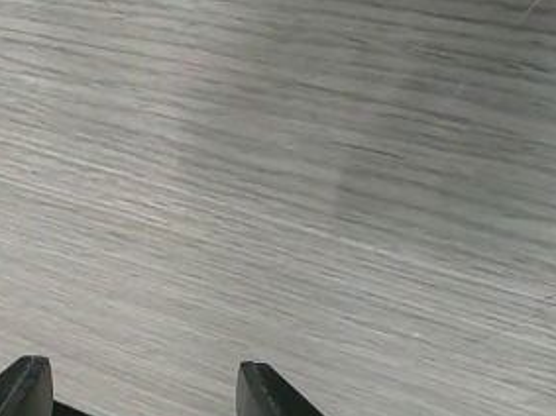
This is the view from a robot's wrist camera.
1. Which of these two is further from the camera: the spot at pixel 213,293, the spot at pixel 57,311?
a) the spot at pixel 213,293 b) the spot at pixel 57,311
b
2. The spot at pixel 52,169 closer than the spot at pixel 468,93?
a) No b) Yes
a
3. Where along the depth axis is the spot at pixel 34,79, counting from the camera?
a) 181 mm b) 387 mm
a
4. How much distance lies between the spot at pixel 199,289 and the spot at pixel 57,311, point to point?
a) 85 mm b) 59 mm c) 41 mm d) 29 mm
b
5. distance camera the spot at pixel 272,312
a) 98 mm b) 199 mm
b
